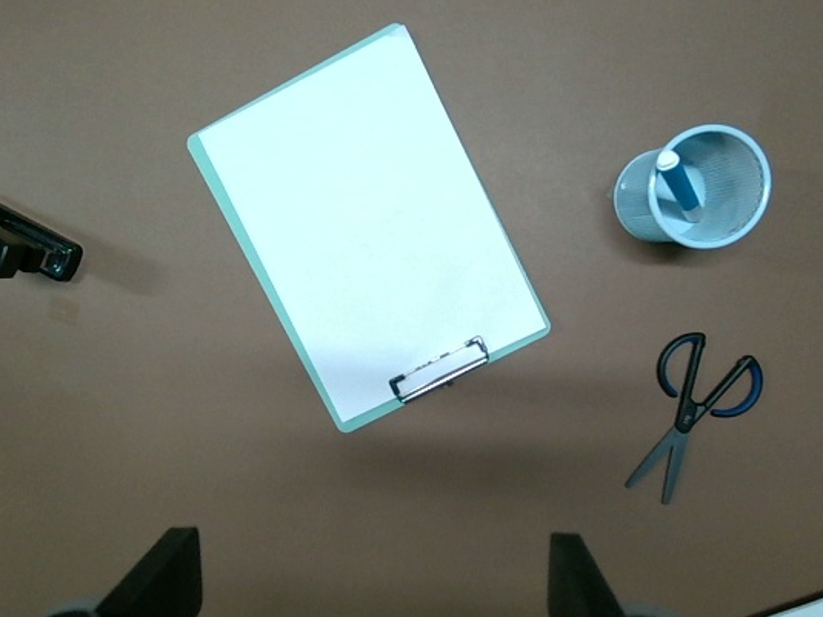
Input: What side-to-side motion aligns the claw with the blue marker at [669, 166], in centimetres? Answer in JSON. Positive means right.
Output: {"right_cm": 18.9}
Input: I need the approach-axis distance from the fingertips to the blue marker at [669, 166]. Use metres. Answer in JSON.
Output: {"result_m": 0.267}
